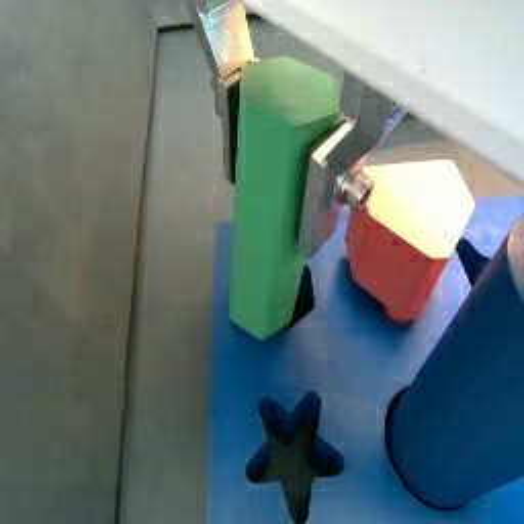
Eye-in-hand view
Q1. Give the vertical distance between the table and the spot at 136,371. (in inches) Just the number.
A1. 0.0

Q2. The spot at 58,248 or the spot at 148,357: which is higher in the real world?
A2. spot at 58,248

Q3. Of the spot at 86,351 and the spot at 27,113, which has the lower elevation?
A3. spot at 86,351

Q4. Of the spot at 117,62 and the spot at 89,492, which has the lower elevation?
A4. spot at 89,492

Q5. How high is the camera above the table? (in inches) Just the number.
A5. 8.6

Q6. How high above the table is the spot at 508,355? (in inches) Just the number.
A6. 5.6

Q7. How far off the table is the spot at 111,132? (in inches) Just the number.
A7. 1.4

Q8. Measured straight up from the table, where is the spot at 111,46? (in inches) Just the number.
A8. 1.9

